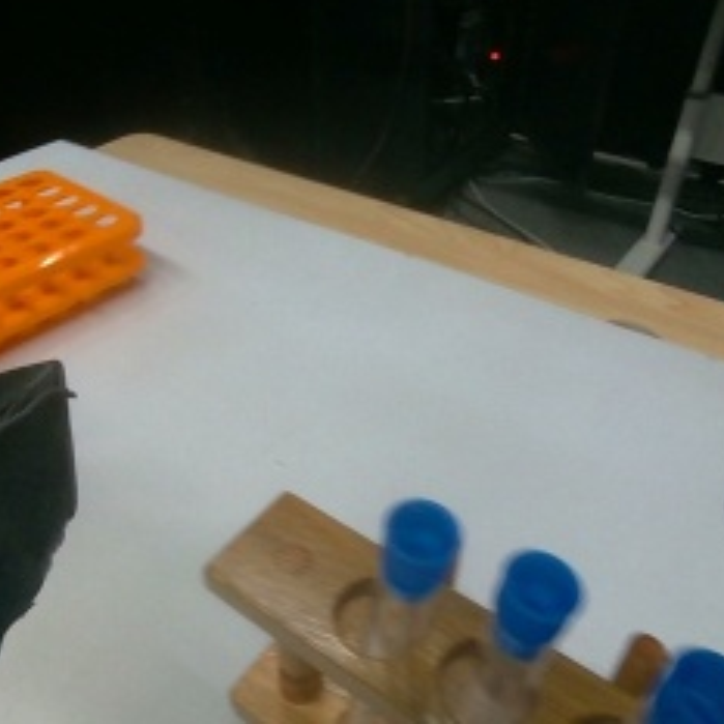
From end to end, how long is the blue cap at 539,585? I'd put the blue cap at 539,585 at 0.022 m.
The blue cap at 539,585: how wide? Around 0.014 m across.
The blue cap at 539,585 — depth? It's about 0.135 m away.
